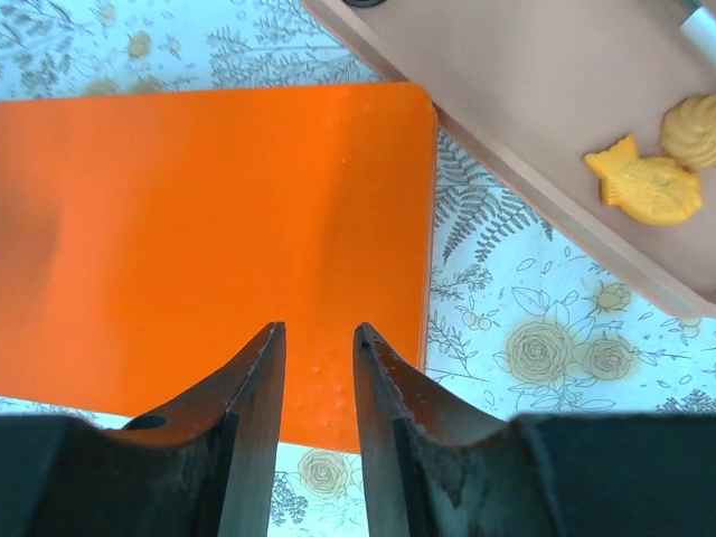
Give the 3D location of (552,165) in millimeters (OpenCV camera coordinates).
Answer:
(114, -61, 297)

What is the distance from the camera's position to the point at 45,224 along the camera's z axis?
298mm

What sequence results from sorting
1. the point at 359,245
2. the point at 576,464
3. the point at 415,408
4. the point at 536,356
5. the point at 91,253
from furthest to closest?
the point at 536,356, the point at 91,253, the point at 359,245, the point at 415,408, the point at 576,464

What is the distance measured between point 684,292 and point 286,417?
0.23 meters

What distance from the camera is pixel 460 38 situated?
0.993ft

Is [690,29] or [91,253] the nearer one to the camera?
[690,29]

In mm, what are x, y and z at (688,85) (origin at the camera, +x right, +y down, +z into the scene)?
(185, -103, 285)

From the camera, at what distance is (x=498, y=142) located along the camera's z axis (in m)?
0.28

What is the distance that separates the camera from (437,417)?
78mm

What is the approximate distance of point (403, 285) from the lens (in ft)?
0.84

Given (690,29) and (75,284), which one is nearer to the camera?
(690,29)

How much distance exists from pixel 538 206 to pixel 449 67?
0.10 metres

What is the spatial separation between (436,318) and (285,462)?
0.506ft

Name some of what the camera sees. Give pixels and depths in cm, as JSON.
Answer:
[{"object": "pink tray", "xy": [557, 90], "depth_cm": 29.5}]

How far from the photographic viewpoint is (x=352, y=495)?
0.35 m

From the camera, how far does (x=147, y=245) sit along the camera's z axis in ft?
0.94

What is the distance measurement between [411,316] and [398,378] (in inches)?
6.29

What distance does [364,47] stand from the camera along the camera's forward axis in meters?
0.31
